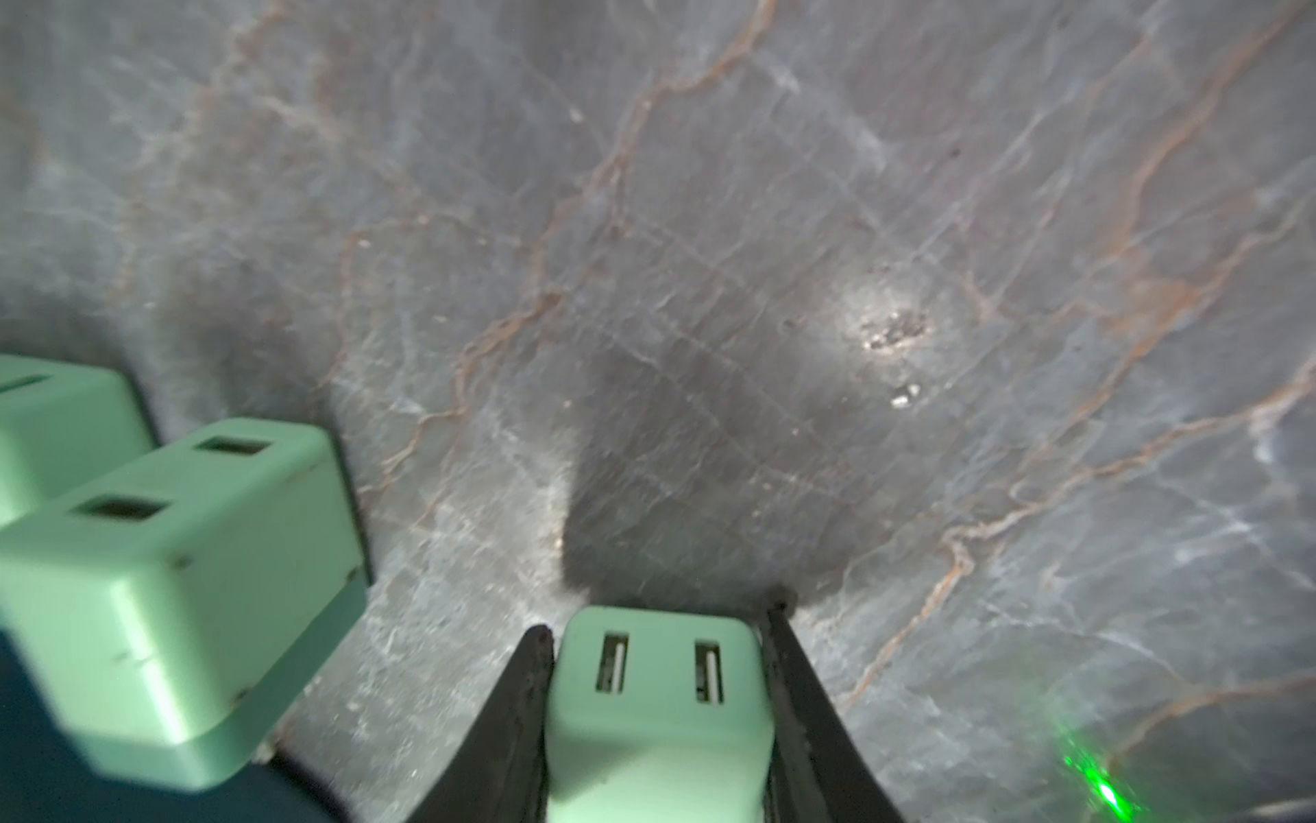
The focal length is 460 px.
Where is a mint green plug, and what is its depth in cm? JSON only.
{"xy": [659, 720], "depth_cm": 7.5}
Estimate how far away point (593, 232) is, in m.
0.075
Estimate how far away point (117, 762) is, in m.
0.075
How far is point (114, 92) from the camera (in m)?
0.075
